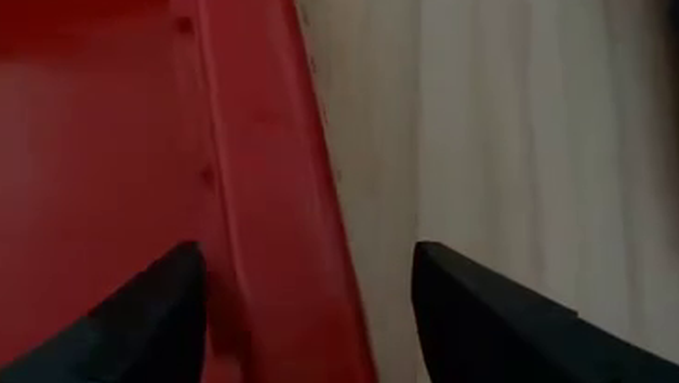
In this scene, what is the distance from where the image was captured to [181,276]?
86 mm

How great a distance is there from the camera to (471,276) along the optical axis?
0.093 metres

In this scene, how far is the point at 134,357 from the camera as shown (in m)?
0.063

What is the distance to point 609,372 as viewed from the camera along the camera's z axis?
0.217 feet
